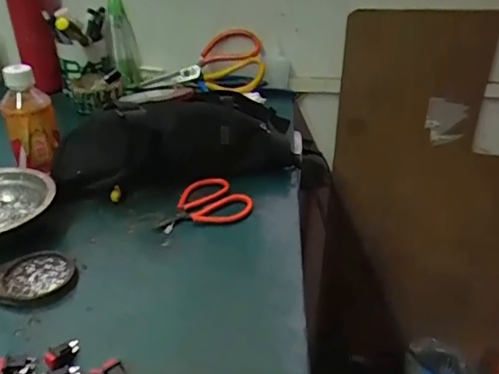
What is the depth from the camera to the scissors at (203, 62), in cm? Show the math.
Edge pixels: (142, 82), (255, 88)
Actual size across the view ≈ 19.2 cm
Size in the image = √((255 - 142)² + (88 - 82)²) = 113 px
Focal length ≈ 470 px
Distance from the camera = focal length × actual size / size in the image = 470 × 19.2 / 113 = 79.9 cm
